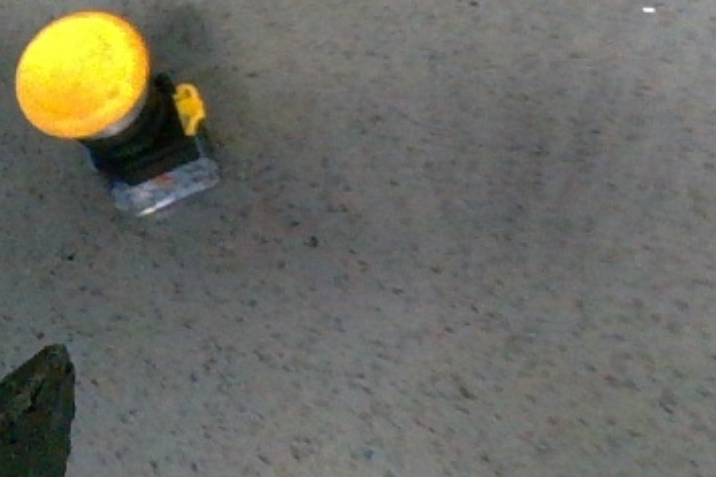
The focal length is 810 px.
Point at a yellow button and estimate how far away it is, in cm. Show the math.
Pixel: (83, 71)
Opposite edges: (17, 75), (148, 75)
Size in the image = 148 − 17 = 131 px
Physical size ≈ 3.8 cm
Depth = focal length × physical size ÷ size in the image = 810 × 3.8 ÷ 131 = 23.5 cm
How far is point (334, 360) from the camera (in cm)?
25.9
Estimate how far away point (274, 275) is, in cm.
27.1
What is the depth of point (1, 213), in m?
0.29
